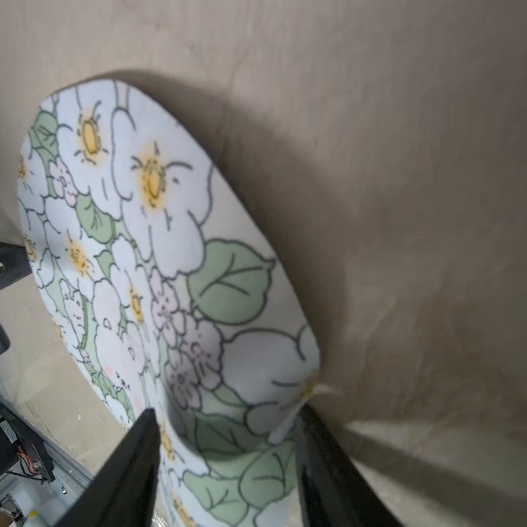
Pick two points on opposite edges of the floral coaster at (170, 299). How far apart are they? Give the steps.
Physical size ≈ 14.7 cm
Edges: (48, 99), (290, 496)
Size in the image = sqrt((290 - 48)^2 + (496 - 99)^2) = 465 px
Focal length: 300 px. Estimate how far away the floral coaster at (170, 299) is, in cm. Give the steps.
Depth = focal length * physical size / size in the image = 300 * 14.7 / 465 = 9.5 cm
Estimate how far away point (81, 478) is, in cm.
32.3
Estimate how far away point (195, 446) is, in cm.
9.4
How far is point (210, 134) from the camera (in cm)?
7.3
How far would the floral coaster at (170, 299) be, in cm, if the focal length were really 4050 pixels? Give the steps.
Depth = focal length * physical size / size in the image = 4050 * 14.7 / 465 = 128.0 cm
